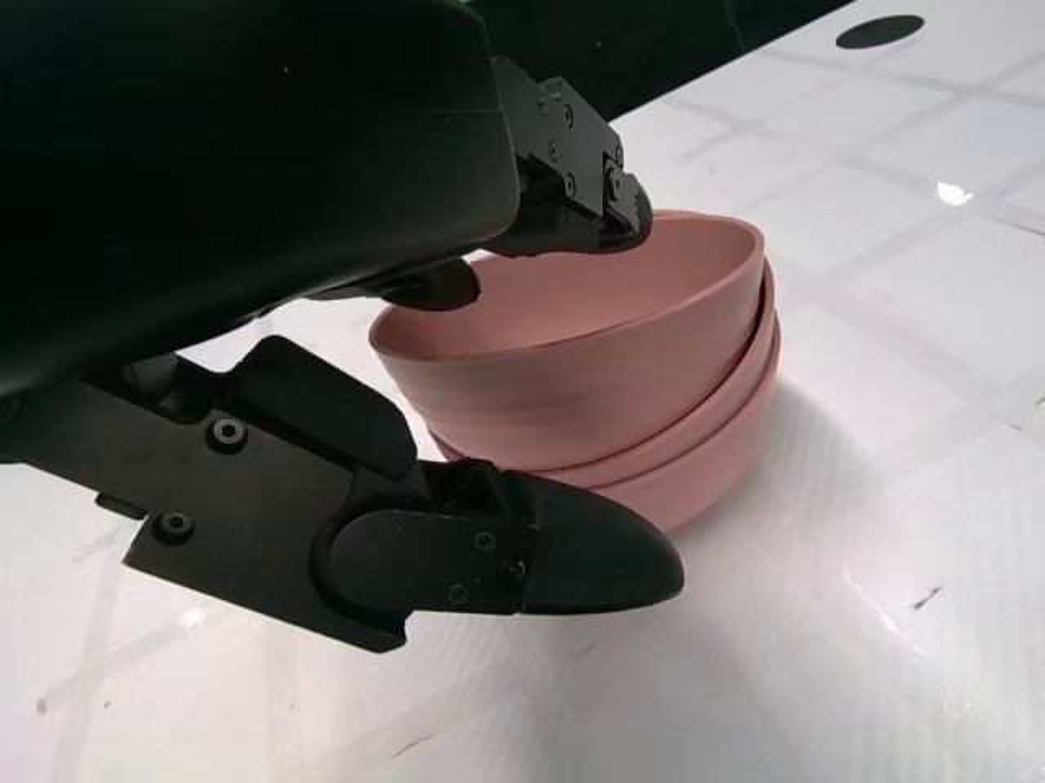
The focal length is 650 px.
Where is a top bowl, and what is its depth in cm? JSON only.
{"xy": [582, 354], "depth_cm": 14.0}
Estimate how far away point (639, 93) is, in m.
0.788
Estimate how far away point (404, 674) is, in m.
0.216
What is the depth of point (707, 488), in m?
0.182
